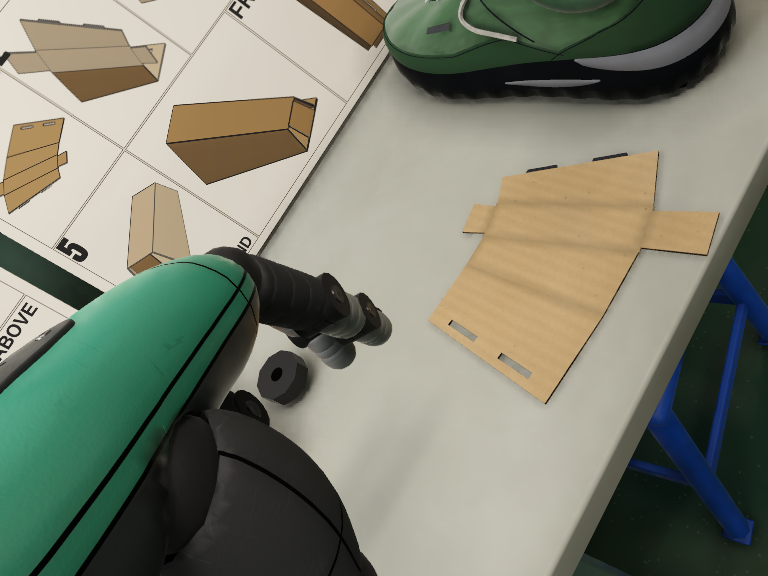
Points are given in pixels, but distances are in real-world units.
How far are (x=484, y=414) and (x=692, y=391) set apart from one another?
906 mm

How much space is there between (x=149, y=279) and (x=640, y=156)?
319 mm

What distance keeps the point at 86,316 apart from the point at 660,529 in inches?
43.83

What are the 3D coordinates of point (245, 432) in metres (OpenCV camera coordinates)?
(-0.023, 0.024, 0.099)

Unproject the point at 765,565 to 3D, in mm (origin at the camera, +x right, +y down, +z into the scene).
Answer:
(586, 426, 901)

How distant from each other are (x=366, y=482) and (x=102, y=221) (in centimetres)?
31.2

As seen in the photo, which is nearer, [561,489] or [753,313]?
[561,489]

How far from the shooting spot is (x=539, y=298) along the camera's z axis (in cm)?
34.6

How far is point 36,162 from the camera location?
47.3cm

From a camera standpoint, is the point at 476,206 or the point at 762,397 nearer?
the point at 476,206

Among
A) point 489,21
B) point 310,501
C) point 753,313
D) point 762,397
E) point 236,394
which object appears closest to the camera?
point 310,501

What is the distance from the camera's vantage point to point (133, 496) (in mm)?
79

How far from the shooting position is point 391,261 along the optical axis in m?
0.433

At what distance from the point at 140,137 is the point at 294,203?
0.140 metres

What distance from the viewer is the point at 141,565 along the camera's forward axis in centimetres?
7.8

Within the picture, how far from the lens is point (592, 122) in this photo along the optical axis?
389mm

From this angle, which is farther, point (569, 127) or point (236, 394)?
point (569, 127)

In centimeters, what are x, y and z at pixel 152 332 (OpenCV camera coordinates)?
(-4.0, 0.8, 10.1)

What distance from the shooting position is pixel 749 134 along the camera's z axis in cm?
32.3

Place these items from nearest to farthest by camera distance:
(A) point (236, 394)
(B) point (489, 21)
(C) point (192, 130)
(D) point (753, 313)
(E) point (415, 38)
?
(A) point (236, 394)
(B) point (489, 21)
(E) point (415, 38)
(C) point (192, 130)
(D) point (753, 313)

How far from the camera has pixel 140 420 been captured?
0.087m

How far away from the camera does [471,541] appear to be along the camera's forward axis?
303 millimetres

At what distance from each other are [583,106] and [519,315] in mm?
159
